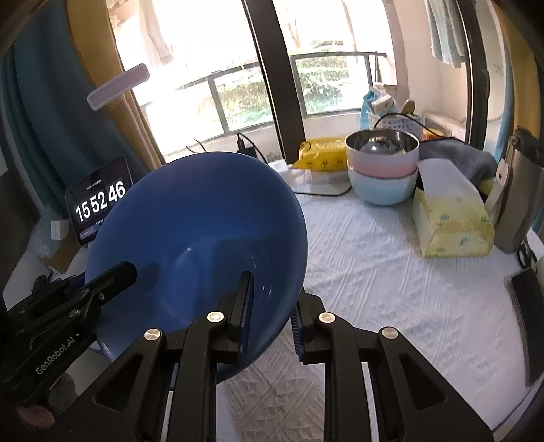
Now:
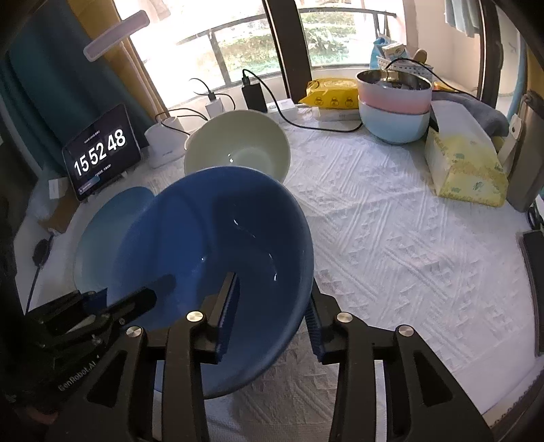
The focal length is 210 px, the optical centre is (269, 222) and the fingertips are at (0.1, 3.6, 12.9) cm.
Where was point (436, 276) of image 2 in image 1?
[417, 337]
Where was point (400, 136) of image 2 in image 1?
[387, 199]
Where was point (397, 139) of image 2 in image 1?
[385, 202]
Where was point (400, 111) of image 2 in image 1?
[387, 176]
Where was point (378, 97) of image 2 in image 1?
[366, 165]
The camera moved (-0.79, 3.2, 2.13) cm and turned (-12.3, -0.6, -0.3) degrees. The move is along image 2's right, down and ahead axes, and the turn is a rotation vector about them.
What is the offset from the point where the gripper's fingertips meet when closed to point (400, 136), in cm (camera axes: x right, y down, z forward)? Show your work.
Match in image 1: (387, 199)
Lens distortion: too large to triangulate
Depth ≈ 23.4 cm
Right of the camera ≈ 18.3 cm
Down from the camera ≈ -12.0 cm
Offset = (right, down, depth) - fingertips = (18.3, -12.0, 23.4) - (0.1, 3.6, 12.9) = (18.2, -15.6, 10.5) cm
Between the fingers? no
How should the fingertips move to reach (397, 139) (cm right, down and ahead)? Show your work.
Match in image 1: (385, 202)
Lens distortion: too large to triangulate
Depth ≈ 24.3 cm
Right of the camera ≈ 18.4 cm
Down from the camera ≈ -11.8 cm
Offset = (right, down, depth) - fingertips = (18.4, -11.8, 24.3) - (0.1, 3.6, 12.9) = (18.3, -15.4, 11.4) cm
Between the fingers? no
